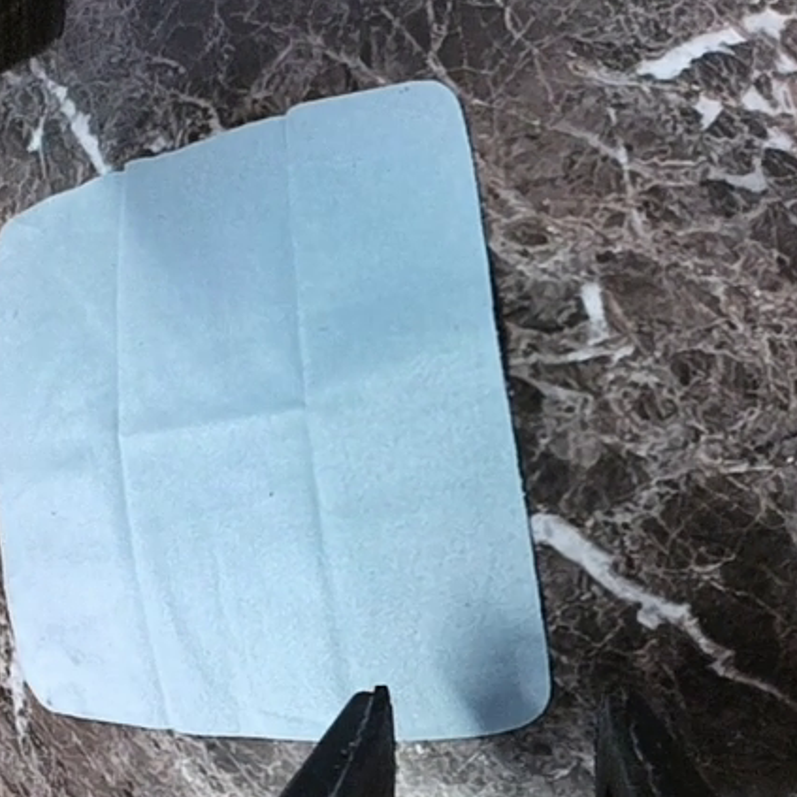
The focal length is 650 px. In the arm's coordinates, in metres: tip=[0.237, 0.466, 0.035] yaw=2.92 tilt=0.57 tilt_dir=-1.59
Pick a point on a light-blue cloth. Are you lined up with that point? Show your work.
Light-blue cloth: at (260, 513)
Going straight down, the gripper lands at: (509, 681)
Gap right in the picture ≈ -0.051 m
Gap up in the picture ≈ 0.031 m
Picture right, in the arm's axes = (cos(yaw), sin(yaw)) = (cos(2.92), sin(2.92)) = (-0.976, 0.220)
Picture up, in the arm's axes = (-sin(yaw), cos(yaw)) = (-0.220, -0.976)
Move = gap right × picture right + gap up × picture up = -0.051 × (-0.976, 0.220) + 0.031 × (-0.220, -0.976) = (0.043, -0.041) m
Goal = tip + move = (0.237, 0.466) + (0.043, -0.041) = (0.280, 0.425) m
Distance to move = √(0.043² + (-0.041)²) = 0.059 m
Lined up (within 0.02 m)? 0.059 ≥ 0.02, so no
